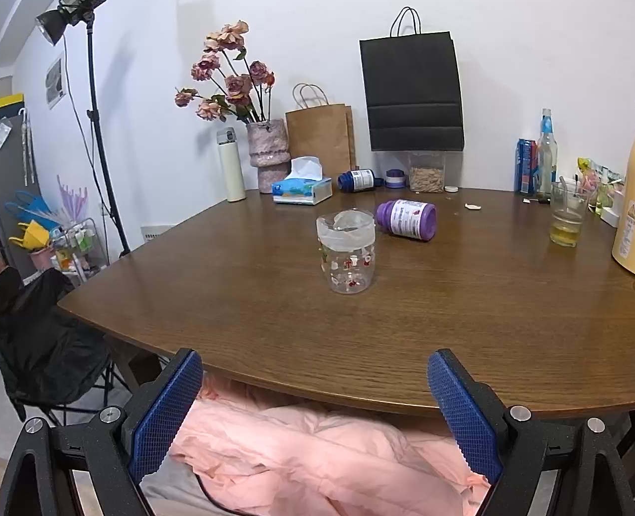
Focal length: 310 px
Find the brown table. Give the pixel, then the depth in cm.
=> (419,324), 31.3 centimeters
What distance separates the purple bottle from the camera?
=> Approximately 49.4 centimeters.
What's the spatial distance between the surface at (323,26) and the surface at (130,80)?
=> Approximately 97.4 centimeters.
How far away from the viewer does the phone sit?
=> I don't see any phone in this image.
